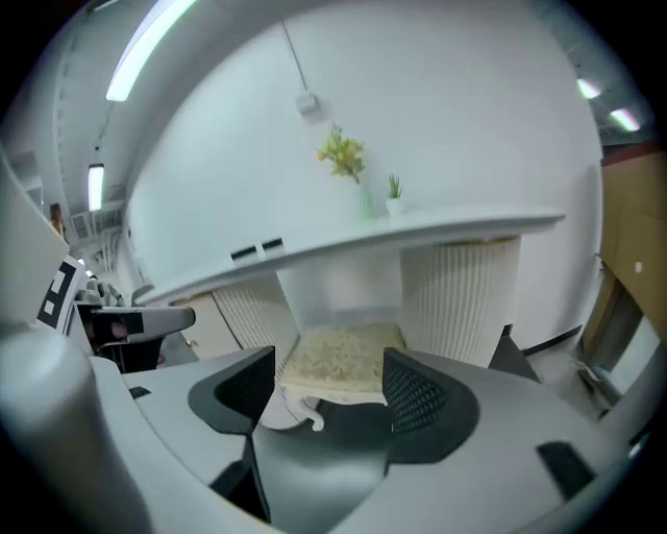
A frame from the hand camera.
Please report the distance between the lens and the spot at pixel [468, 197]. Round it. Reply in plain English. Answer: The depth is 31 inches.
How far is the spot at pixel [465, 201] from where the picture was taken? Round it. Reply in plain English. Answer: The camera is 32 inches from the spot at pixel [465, 201].
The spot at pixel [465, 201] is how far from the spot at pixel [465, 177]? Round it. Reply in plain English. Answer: approx 6 inches
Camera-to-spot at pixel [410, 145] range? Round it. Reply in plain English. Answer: Roughly 31 inches.
